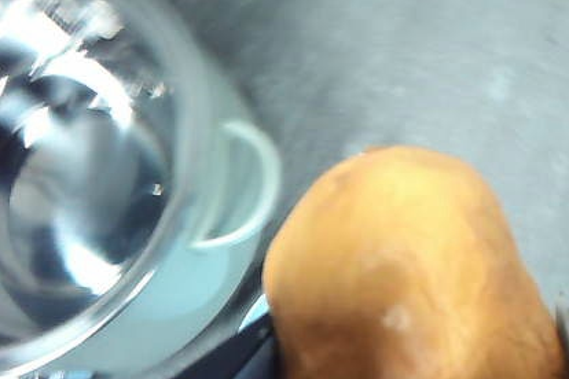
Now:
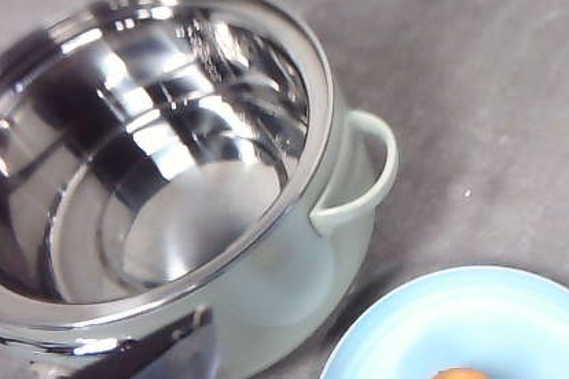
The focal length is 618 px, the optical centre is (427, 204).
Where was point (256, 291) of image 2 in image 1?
[145, 319]
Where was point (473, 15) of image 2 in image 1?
out of view
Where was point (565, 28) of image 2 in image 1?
out of view
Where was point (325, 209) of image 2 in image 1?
[206, 237]
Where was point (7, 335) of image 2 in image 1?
out of view
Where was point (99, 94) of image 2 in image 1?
out of view
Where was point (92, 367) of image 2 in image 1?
on the gripper
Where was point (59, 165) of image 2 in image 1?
out of view
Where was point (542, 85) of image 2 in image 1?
[440, 23]
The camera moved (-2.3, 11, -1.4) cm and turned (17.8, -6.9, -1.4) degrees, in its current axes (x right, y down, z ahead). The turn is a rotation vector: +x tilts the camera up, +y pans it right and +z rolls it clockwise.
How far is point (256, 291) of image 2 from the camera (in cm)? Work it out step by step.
Match in image 1: (145, 319)
Lens distortion: small
With the camera's turn undone = (145, 319) rotated by (-17.8, 6.9, 1.4) degrees = (200, 519)
Shift in y = 519 - 291 = 228 px
Pixels from centre = 519 - 204 = 315 px
Depth = (focal length * move down - pixels from centre * move ahead) / shift = (618 * 11 - 315 * (-1.4)) / 228 = (6798 - (-441)) / 228 = 7239 / 228 = 31.8 cm
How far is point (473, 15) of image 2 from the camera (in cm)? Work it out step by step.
Match in image 1: out of view, so can't triangulate
Depth by eye ≈ 55.1 cm
